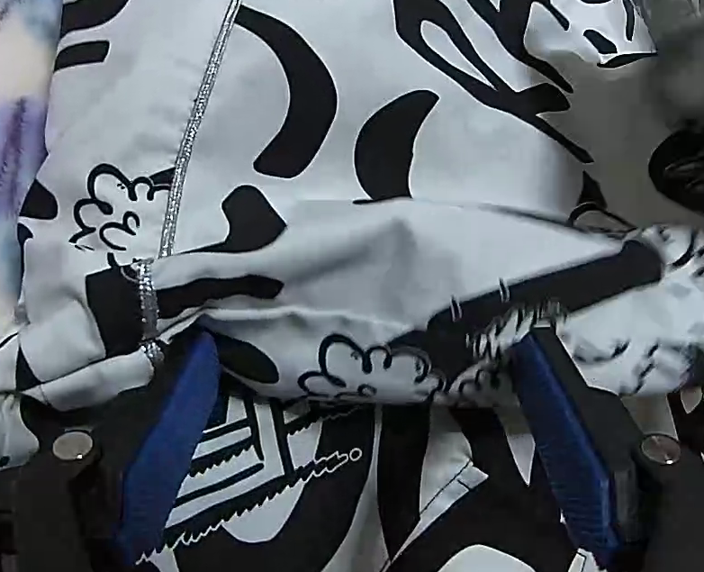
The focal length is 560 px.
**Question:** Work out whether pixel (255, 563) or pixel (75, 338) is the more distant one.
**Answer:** Pixel (255, 563)

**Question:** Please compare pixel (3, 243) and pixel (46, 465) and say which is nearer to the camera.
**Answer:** Pixel (46, 465)

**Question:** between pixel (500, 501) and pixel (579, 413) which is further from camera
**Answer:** Pixel (500, 501)

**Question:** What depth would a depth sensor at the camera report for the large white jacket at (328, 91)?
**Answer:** 144 mm

